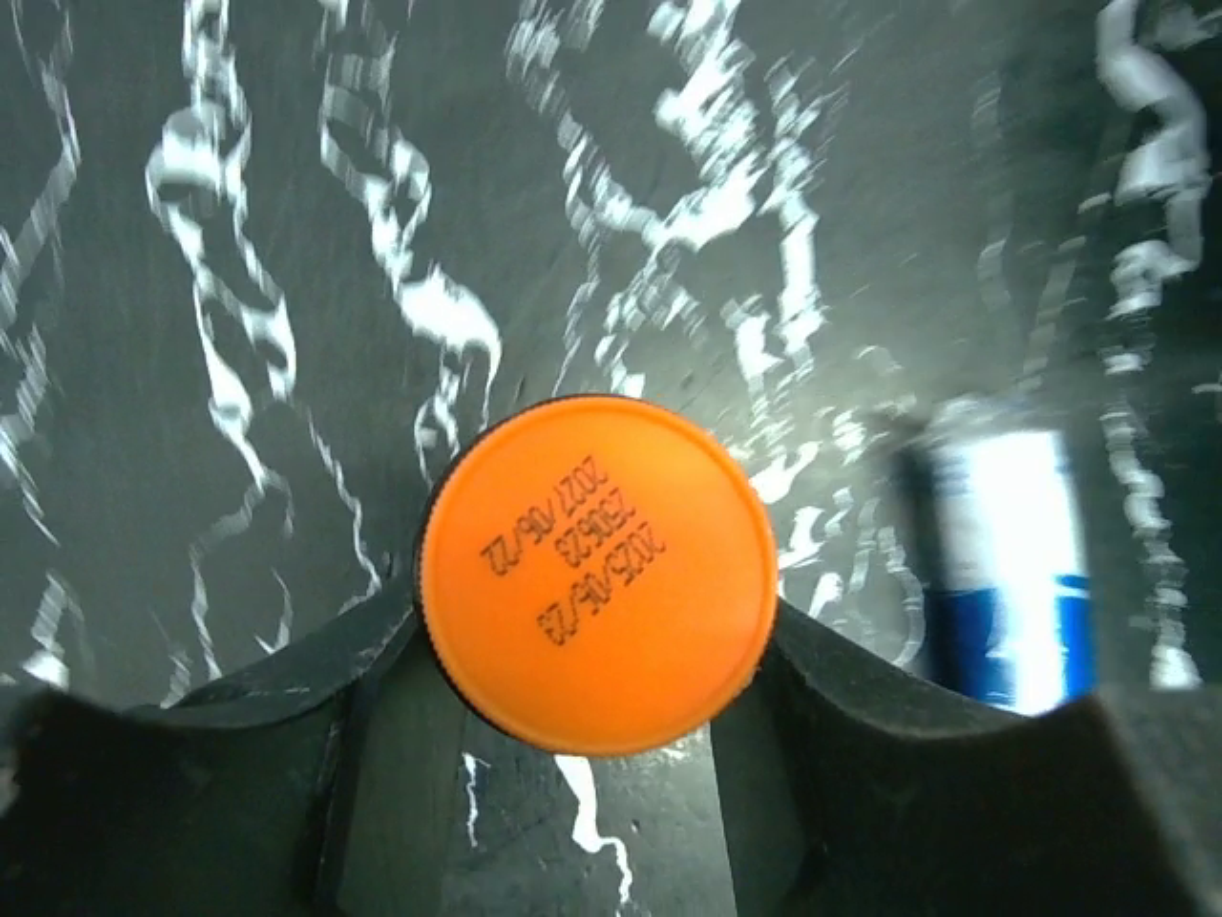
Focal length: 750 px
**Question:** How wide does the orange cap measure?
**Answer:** 4.0 cm or so.

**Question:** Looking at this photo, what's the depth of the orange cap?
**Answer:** It's 8.1 cm away.

